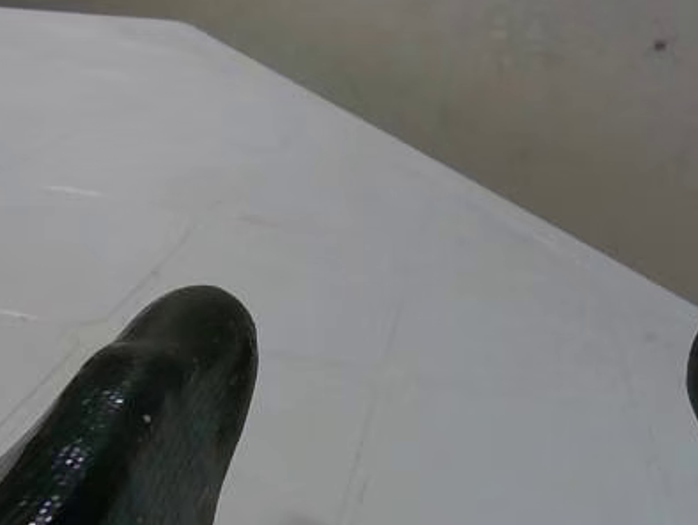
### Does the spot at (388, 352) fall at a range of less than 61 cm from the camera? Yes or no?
Yes.

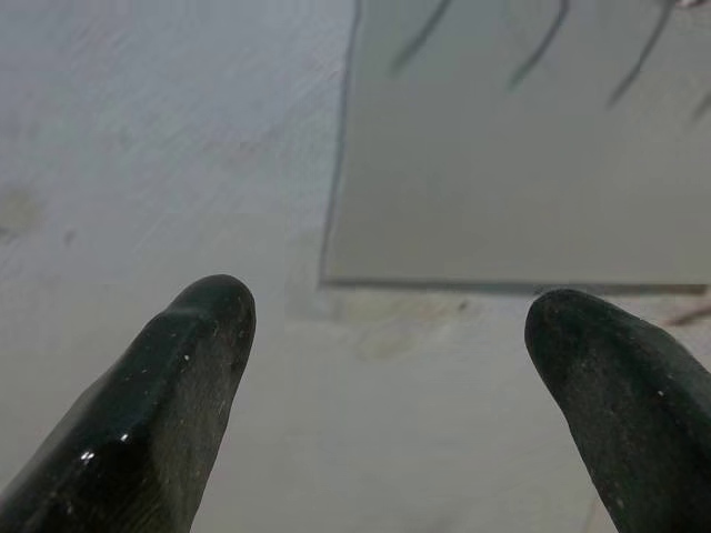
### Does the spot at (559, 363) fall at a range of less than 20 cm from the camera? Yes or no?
Yes.

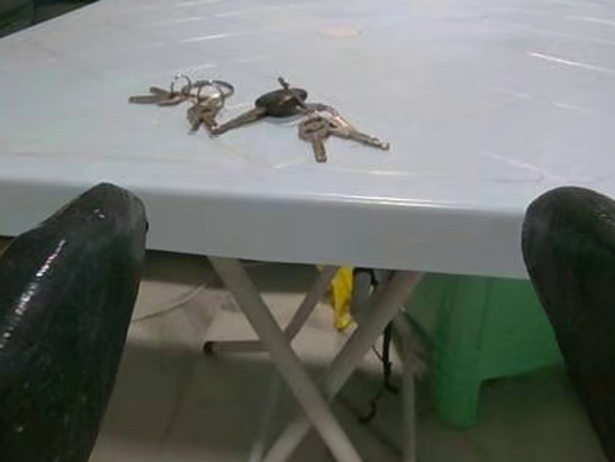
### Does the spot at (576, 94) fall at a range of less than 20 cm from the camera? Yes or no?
No.

